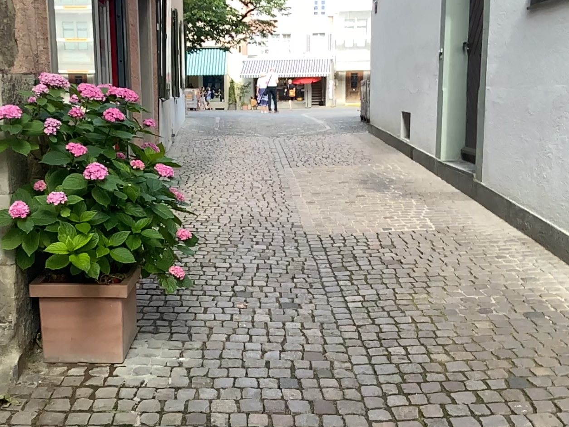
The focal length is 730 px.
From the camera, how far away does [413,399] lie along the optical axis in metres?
3.09

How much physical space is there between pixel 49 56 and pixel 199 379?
1816 mm

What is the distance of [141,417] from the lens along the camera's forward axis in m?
2.88

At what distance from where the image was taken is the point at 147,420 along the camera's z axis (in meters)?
2.86

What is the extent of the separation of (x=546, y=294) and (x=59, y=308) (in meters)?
2.74

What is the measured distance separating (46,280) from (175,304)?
2.97 ft

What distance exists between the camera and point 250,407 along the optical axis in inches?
118

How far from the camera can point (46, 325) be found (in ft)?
11.0

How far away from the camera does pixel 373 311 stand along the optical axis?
4109 mm

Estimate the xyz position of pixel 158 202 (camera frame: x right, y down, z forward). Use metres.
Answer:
(-0.59, -0.05, 3.36)

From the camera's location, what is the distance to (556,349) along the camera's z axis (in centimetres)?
354

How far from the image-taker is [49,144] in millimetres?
3095

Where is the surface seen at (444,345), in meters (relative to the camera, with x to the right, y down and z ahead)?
(0.78, 0.65, 3.62)

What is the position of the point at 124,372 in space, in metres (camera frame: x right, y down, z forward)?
(-0.73, 0.72, 3.26)

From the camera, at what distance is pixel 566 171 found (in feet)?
16.1

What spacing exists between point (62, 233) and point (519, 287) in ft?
9.04

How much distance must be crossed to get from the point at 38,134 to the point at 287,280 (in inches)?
81.3
